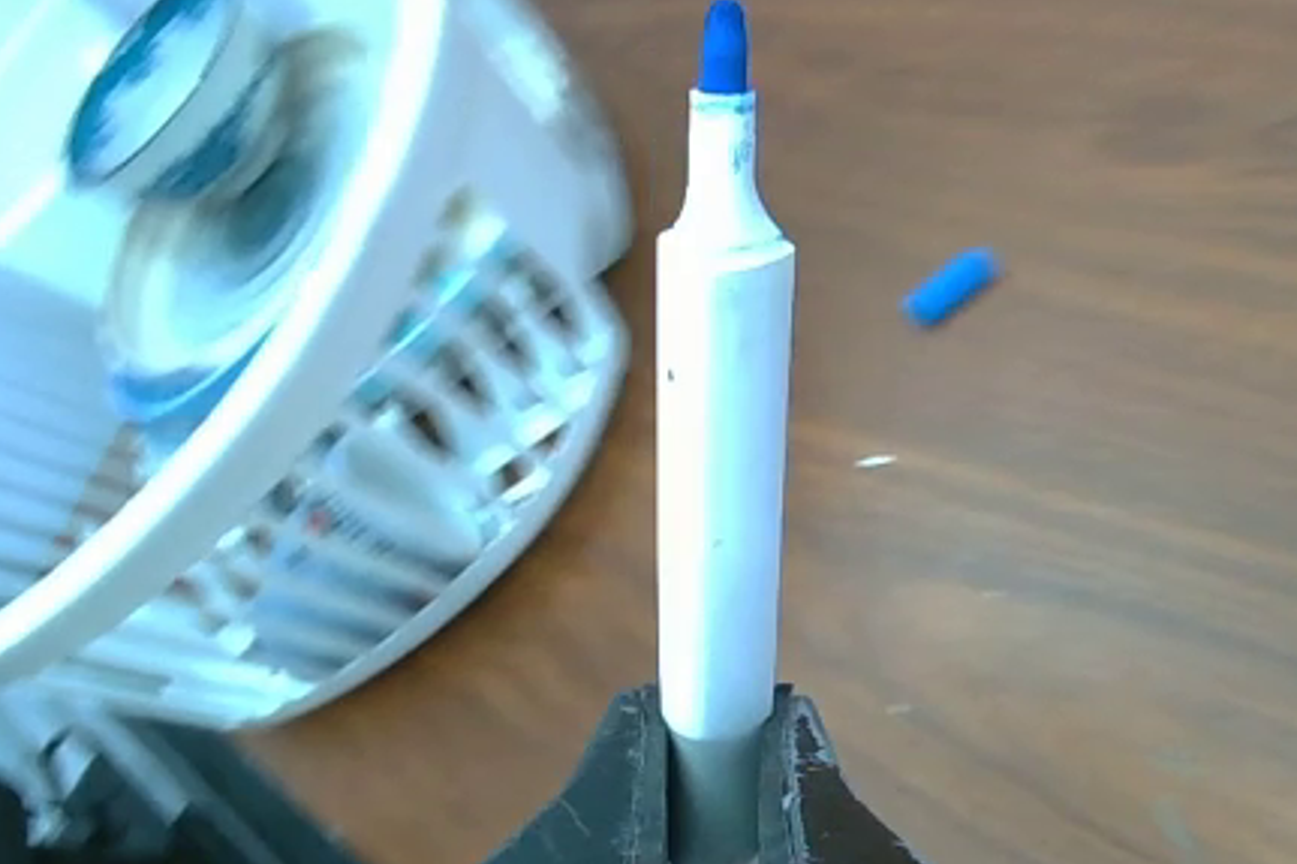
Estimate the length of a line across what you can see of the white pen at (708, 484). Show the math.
Real size ≈ 1.3 cm
Endpoints: (657, 484), (783, 484)
Size in pixels = 783 − 657 = 126 px
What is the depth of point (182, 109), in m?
0.490
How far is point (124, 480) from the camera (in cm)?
59.5
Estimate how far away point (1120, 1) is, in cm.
42.1
